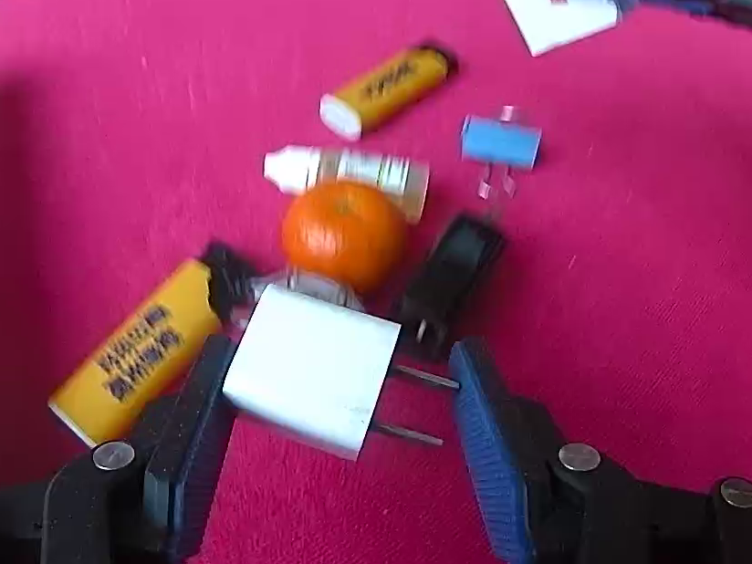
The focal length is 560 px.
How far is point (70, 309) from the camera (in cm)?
17.6
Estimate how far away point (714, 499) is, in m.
0.061
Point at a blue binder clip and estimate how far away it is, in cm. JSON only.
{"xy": [500, 142], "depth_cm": 23.4}
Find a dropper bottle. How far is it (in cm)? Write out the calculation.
Pixel: (349, 172)
Opposite edges: (265, 157), (426, 195)
Size in the image = √((426 - 265)² + (195 - 157)²) = 165 px
True size ≈ 6.3 cm
Distance from the camera = focal length · true size / size in the image = 560 · 6.3 / 165 = 21.4 cm
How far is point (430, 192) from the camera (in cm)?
22.6
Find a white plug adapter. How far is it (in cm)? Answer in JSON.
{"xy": [312, 382], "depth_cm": 10.0}
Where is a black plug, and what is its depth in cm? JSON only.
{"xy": [450, 274], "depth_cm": 16.7}
